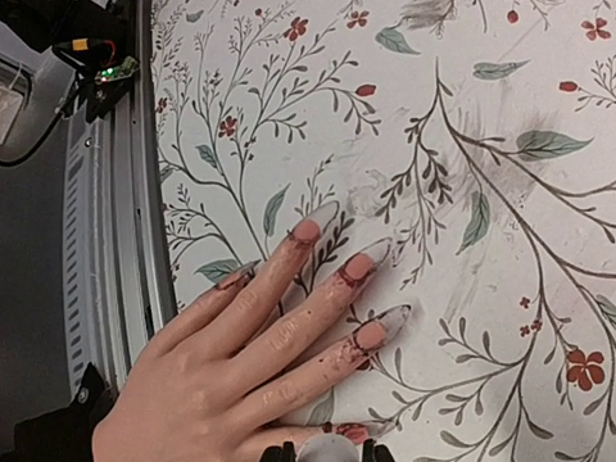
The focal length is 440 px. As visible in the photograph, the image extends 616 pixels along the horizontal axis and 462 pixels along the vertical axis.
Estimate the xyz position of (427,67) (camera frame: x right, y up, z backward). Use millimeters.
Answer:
(58, 80, -199)

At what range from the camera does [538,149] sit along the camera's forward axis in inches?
6.24

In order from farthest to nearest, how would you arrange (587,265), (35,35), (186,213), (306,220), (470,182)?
(35,35) → (186,213) → (306,220) → (470,182) → (587,265)

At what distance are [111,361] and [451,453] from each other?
0.745ft

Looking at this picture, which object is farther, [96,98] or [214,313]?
[96,98]

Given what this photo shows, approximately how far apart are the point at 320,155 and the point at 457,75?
3.12 inches

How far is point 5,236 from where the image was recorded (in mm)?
474

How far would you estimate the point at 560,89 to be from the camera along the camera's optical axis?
0.521 feet

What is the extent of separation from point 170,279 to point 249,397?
0.113 m

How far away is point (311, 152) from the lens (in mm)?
224

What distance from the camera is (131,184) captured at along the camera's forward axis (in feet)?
1.034

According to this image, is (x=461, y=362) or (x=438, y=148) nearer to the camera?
(x=461, y=362)

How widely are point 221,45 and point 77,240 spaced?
0.657 ft

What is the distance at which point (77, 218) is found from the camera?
35.0cm

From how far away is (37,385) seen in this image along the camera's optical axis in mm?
329

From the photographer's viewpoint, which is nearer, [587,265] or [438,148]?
[587,265]

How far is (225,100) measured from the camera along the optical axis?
278mm

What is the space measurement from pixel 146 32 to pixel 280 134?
0.827 feet

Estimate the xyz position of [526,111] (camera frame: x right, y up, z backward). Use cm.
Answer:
(9.2, 5.1, -16.5)

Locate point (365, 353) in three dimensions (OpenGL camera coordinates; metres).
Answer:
(0.022, -0.048, -0.165)

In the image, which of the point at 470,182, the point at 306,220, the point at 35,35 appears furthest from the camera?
the point at 35,35

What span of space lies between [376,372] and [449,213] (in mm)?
72

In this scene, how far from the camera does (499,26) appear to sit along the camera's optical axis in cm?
18.2
